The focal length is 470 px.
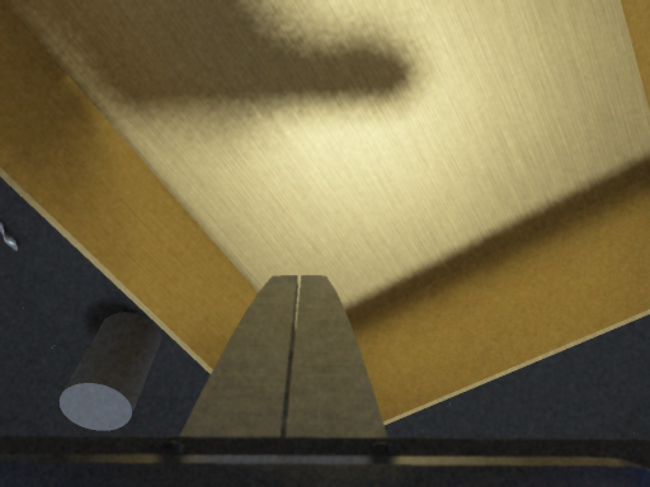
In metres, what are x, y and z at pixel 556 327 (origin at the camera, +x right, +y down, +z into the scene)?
(0.097, 0.035, 0.198)

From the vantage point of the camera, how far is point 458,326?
228 millimetres

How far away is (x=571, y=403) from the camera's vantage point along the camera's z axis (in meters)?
0.32

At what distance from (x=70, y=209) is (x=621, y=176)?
0.24 meters

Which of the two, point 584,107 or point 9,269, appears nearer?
point 584,107

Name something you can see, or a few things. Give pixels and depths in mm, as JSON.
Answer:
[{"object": "bin", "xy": [347, 168], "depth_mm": 227}, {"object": "cylinder", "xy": [112, 373], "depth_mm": 234}]

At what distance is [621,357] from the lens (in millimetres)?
301

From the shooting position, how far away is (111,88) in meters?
0.20

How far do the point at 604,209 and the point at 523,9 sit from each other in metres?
0.10

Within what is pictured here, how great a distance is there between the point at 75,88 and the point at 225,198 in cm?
7.9

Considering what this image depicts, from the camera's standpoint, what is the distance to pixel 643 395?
320mm

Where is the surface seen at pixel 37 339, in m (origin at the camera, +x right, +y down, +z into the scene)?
(-0.170, 0.057, 0.280)

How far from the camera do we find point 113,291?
26.4 cm

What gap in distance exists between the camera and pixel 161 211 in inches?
8.48

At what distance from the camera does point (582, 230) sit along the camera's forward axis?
231 millimetres

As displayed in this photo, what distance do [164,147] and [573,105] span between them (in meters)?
0.19

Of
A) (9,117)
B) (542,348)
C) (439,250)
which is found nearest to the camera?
(9,117)

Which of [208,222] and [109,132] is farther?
[208,222]
